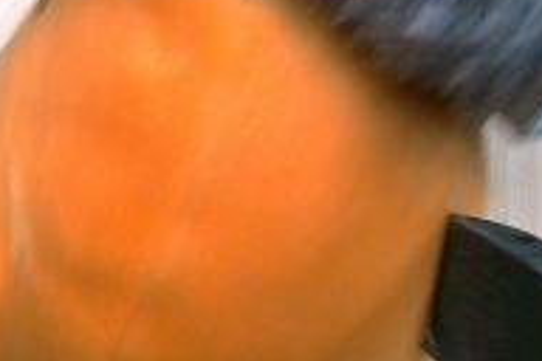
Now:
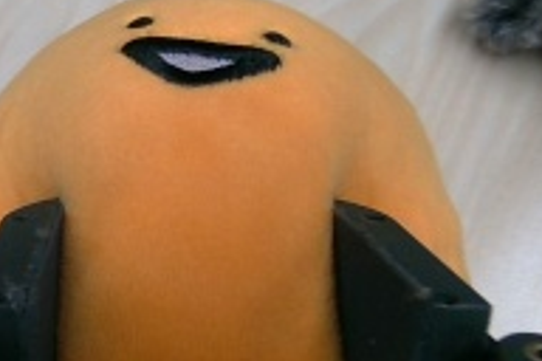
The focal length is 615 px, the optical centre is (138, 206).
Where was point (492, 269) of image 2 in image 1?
hidden
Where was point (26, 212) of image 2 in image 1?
on the gripper
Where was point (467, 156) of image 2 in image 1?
hidden
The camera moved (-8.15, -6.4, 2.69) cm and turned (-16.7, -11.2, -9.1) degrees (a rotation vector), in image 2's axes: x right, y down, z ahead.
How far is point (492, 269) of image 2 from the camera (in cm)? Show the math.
Same point in image 1: hidden, so can't triangulate
Depth by eye ≈ 18.3 cm
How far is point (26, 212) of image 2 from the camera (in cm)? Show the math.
Same point in image 1: it moves with the camera, so can't triangulate
Depth by eye ≈ 9.6 cm
